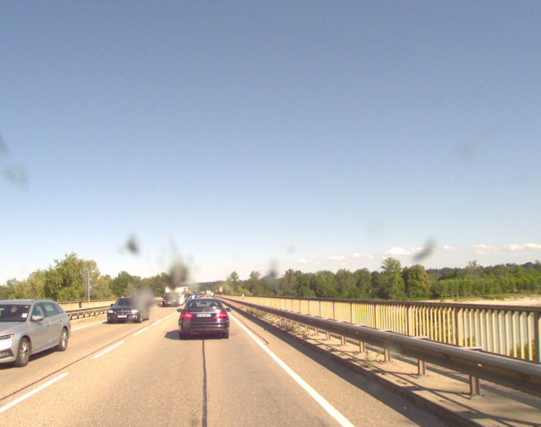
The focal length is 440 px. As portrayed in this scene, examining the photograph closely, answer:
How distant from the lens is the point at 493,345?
7.19 metres

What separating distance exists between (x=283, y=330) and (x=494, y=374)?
11245 millimetres

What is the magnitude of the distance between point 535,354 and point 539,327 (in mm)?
361

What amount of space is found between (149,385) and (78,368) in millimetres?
2618

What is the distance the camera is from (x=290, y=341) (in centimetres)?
1386

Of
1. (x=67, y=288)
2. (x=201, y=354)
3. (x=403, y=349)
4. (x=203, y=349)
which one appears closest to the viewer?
(x=403, y=349)

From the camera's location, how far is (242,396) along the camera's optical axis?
633 cm

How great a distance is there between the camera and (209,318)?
44.2 feet

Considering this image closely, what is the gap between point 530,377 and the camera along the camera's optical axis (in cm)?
428

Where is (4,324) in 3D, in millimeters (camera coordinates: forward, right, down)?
(8858, -5968, 2406)

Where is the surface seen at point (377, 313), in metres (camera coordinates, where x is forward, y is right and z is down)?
(11.78, 2.72, 2.60)

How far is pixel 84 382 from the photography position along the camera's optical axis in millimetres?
7222

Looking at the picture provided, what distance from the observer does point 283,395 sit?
6.33 meters

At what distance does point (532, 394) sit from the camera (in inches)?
165

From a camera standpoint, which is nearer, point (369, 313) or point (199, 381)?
point (199, 381)

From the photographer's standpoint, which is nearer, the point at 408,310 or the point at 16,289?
the point at 408,310

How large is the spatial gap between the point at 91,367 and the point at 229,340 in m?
5.69

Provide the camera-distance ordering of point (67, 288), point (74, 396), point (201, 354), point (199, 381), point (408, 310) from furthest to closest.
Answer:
1. point (67, 288)
2. point (201, 354)
3. point (408, 310)
4. point (199, 381)
5. point (74, 396)

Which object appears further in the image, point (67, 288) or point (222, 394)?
point (67, 288)

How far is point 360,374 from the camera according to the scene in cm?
795

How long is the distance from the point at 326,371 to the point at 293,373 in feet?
2.08

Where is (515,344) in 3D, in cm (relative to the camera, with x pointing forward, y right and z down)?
(679, 346, 190)

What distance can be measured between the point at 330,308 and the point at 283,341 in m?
2.96
